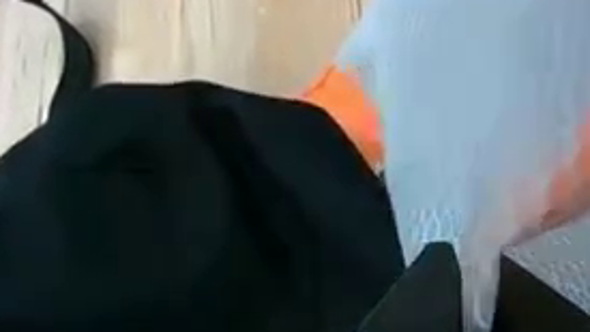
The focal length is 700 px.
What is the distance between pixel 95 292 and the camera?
9.23 inches

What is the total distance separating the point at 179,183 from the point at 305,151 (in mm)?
44

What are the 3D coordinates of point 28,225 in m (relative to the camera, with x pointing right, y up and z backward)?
(-0.085, -0.020, -0.242)

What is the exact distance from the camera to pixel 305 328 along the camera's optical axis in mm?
231

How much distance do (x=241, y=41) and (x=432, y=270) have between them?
0.800ft

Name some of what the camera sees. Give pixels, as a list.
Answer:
- mesh [466, 262]

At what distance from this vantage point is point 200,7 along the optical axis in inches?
13.46

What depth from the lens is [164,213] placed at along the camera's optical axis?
23.8cm

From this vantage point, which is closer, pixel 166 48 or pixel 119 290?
pixel 119 290

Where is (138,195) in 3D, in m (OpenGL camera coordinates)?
(-0.050, -0.010, -0.240)

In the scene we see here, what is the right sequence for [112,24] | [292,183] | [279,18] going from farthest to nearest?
[112,24] → [279,18] → [292,183]

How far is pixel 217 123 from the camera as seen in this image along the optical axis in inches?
9.47

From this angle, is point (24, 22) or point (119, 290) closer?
point (119, 290)

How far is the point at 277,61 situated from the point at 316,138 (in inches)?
3.43

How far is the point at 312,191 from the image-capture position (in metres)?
0.22

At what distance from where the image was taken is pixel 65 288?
0.23m

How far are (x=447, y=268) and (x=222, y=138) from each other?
0.15m

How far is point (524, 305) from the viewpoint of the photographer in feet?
0.26
